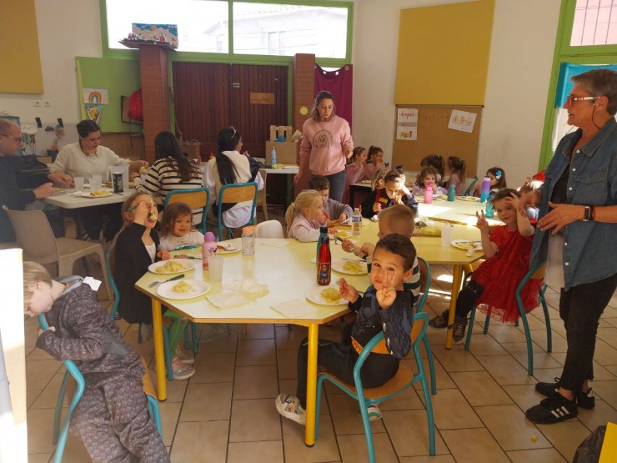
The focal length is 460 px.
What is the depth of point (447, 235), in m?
3.148
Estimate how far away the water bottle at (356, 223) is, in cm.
332.2
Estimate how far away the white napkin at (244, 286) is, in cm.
227.5
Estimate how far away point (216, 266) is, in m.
2.354
